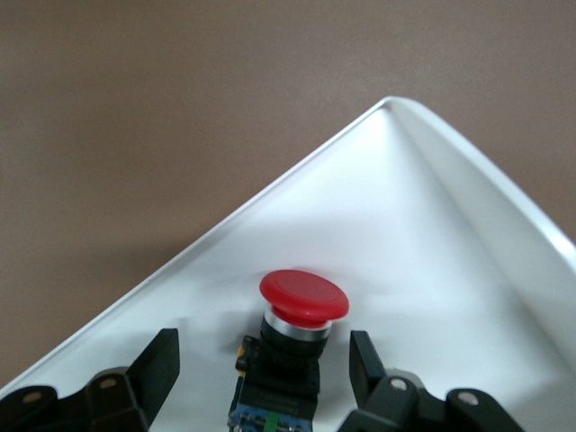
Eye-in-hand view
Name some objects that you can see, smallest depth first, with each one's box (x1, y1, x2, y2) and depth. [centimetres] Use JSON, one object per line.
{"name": "red emergency stop button", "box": [260, 270, 349, 328], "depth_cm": 14.0}
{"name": "white plastic tray", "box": [0, 98, 576, 432], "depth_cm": 16.6}

